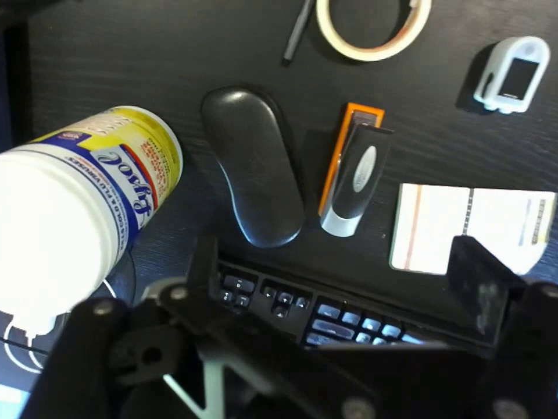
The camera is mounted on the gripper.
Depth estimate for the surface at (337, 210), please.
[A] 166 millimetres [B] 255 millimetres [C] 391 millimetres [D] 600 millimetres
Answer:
C
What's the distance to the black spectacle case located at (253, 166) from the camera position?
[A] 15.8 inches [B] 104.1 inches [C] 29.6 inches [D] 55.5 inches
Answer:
A
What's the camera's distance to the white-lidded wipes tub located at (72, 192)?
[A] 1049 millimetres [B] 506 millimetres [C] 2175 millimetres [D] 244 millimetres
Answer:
D
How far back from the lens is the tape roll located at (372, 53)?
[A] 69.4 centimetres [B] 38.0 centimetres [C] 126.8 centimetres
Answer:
B
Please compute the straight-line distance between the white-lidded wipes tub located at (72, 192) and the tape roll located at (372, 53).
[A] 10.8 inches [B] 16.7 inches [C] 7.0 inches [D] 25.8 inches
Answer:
A
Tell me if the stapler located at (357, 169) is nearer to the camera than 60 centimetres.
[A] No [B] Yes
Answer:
B
